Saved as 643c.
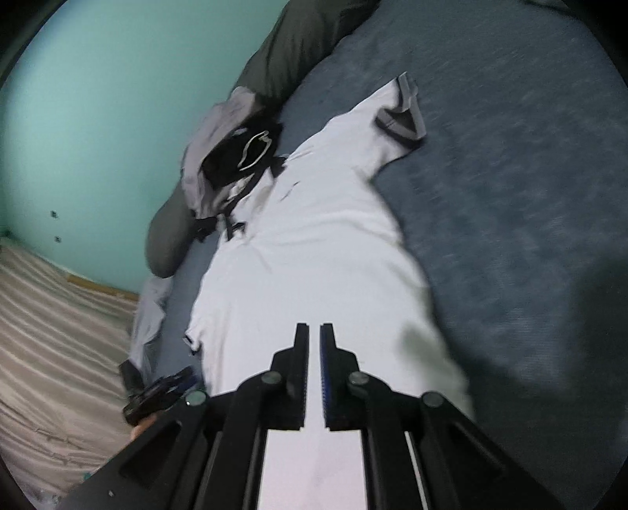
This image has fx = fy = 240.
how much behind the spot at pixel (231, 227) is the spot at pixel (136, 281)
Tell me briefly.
The spot at pixel (136, 281) is farther by 43.3 inches.

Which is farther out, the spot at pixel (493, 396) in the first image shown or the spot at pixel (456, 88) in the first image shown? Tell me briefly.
Probably the spot at pixel (456, 88) in the first image shown.

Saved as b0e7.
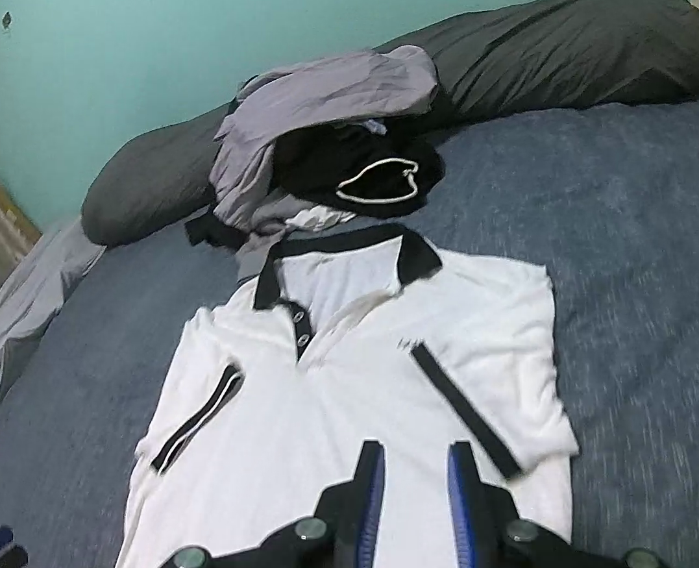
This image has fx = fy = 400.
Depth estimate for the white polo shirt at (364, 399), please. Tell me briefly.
About 13.8 inches from the camera.

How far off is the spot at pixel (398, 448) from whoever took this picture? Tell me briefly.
Estimated at 11.8 inches.

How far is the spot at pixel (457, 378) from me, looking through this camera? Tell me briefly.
That's 12.5 inches.

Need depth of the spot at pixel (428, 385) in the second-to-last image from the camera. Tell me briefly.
Estimated at 5.0 inches.

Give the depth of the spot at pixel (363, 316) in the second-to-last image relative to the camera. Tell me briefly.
Around 7.5 inches.

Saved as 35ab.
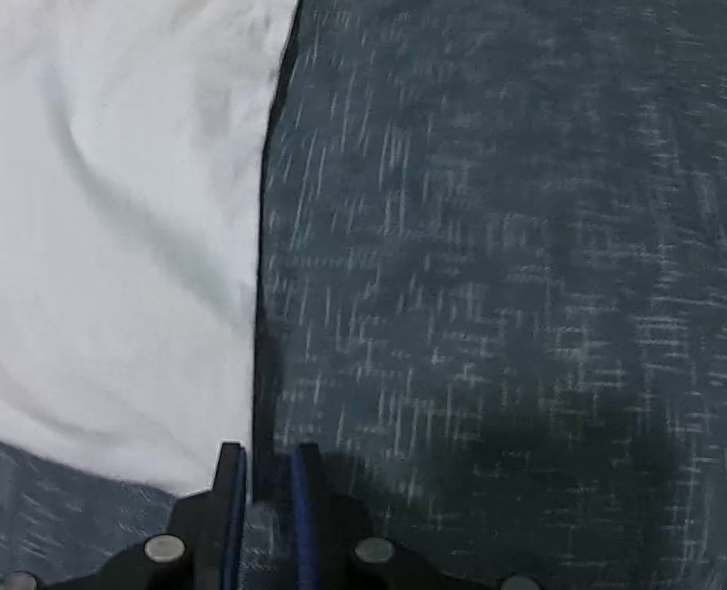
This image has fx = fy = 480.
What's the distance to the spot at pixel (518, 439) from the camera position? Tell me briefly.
The camera is 5.5 inches from the spot at pixel (518, 439).

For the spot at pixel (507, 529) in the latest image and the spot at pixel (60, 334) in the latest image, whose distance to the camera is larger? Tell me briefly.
The spot at pixel (60, 334) in the latest image is farther.

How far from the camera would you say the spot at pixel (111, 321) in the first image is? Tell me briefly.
Depth: 58.9 inches.

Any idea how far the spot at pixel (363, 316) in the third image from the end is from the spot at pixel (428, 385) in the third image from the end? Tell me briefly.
Roughly 3.1 inches in a straight line.

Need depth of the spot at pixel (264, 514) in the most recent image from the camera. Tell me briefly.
That's 5.3 inches.

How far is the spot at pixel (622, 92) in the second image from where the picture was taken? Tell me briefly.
Somewhere near 23.9 inches.

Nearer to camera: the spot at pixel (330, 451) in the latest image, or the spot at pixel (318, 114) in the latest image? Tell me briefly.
the spot at pixel (330, 451) in the latest image

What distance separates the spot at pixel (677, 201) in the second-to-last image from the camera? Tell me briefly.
Around 15.0 inches.

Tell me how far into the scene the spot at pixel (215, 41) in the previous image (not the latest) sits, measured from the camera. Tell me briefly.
Approximately 40.2 inches.

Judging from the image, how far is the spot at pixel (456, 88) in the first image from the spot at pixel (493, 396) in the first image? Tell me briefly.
It's about 11.1 inches.

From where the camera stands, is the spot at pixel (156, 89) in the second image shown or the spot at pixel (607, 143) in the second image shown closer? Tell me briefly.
The spot at pixel (607, 143) in the second image shown, it seems.

